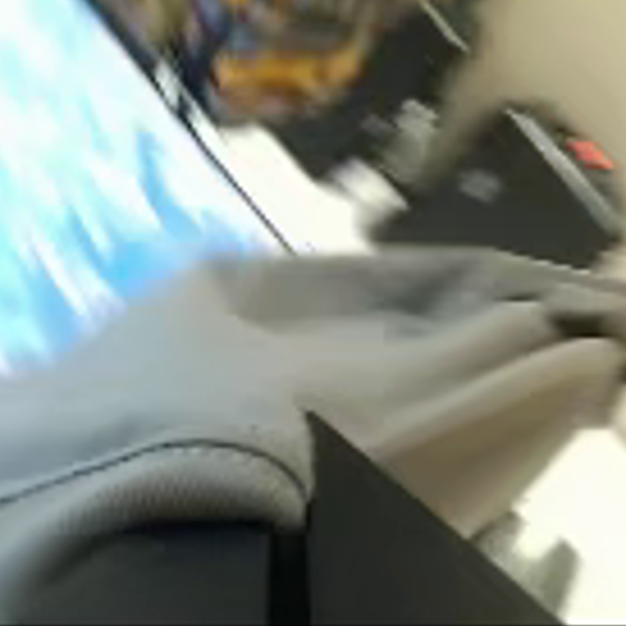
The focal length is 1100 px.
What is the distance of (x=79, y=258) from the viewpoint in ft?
2.924

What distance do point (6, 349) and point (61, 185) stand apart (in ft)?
0.651

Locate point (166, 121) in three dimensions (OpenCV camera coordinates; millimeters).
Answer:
(-147, -193, 1093)

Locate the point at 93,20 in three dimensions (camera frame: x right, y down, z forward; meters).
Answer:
(-0.227, -0.303, 1.118)

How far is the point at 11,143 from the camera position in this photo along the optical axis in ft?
2.998

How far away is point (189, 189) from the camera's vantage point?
3.436ft

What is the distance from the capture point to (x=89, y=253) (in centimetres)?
90.1

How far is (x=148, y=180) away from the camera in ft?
3.321

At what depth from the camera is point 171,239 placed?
0.982 m

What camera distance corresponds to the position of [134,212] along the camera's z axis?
0.972m

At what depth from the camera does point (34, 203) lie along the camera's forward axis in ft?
2.926

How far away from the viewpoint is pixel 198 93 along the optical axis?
1164 millimetres

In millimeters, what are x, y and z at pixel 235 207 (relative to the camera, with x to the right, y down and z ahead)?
(-77, -104, 1078)

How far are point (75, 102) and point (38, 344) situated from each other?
0.298 metres
